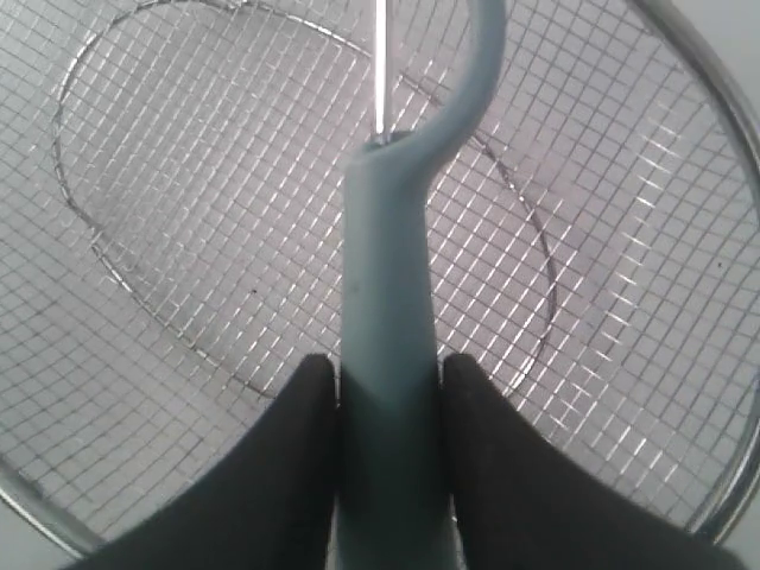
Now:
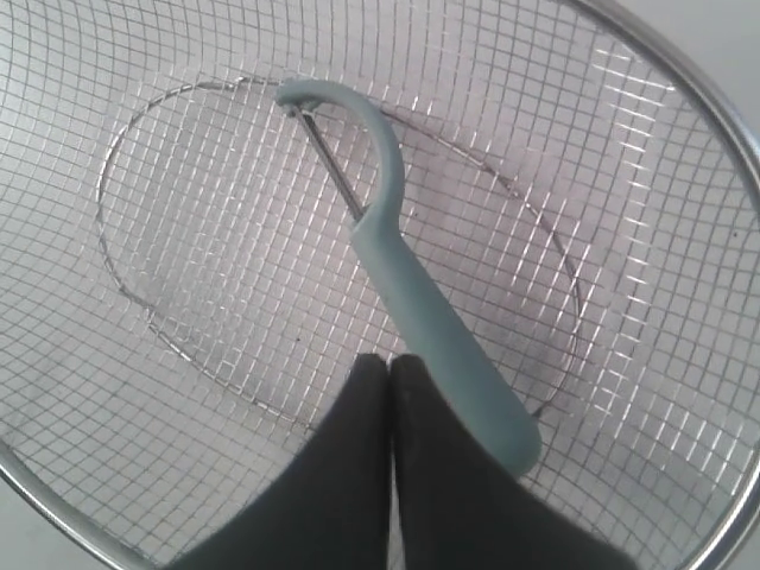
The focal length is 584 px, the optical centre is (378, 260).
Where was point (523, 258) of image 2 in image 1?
[506, 251]
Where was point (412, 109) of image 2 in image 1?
[424, 74]
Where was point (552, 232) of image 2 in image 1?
[541, 231]
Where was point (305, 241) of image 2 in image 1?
[282, 190]
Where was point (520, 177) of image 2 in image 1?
[520, 168]
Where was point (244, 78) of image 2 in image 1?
[247, 2]
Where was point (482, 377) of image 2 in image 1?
hidden
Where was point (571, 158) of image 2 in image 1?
[578, 159]
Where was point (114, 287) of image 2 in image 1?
[61, 198]
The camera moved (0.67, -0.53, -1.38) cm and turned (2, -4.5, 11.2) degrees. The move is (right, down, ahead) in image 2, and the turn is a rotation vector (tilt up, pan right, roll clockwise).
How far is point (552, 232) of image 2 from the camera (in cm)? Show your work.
Same point in image 1: (541, 231)
Lens distortion: small
Corrected for the turn = (541, 231) rotated by (-2, 4.5, -11.2) degrees = (584, 214)
Disparity in x = 584 − 552 = 32 px
Pixels from centre = 584 − 378 = 206 px
Depth = (focal length × move right − pixels from centre × move ahead) / disparity = (584 × 0.67 − 206 × (-1.38)) / 32 = (391.28 − (-284.28)) / 32 = 675.56 / 32 = 21.1 cm
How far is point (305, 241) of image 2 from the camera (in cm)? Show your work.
Same point in image 1: (282, 190)
Lens distortion: small
Corrected for the turn = (282, 190) rotated by (-2, 4.5, -11.2) degrees = (319, 226)
Disparity in y = 226 − 241 = -15 px
Pixels from centre = 226 − 260 = -34 px
Depth = (focal length × move down − pixels from centre × move ahead) / disparity = (584 × (-0.53) − (-34) × (-1.38)) / (-15) = (-309.52 − 46.92) / (-15) = -356.44 / (-15) = 23.8 cm
